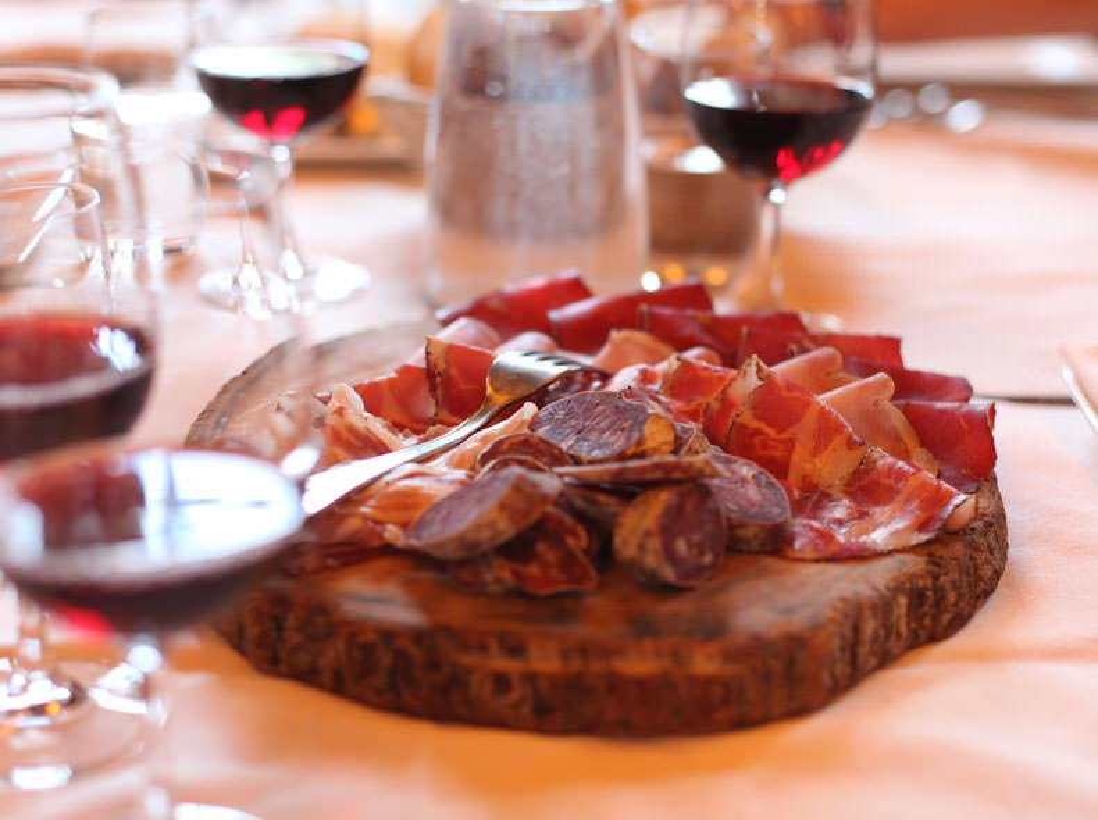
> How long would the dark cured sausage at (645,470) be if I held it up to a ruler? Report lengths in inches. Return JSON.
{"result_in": 2.3}
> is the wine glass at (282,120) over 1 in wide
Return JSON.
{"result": true}
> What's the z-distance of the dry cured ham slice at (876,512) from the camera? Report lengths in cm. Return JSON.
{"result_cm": 73.4}
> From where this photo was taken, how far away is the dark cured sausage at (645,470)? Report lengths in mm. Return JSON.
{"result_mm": 676}
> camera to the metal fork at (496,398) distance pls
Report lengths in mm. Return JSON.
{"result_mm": 786}
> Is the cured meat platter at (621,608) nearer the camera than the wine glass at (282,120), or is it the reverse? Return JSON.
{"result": "cured meat platter"}
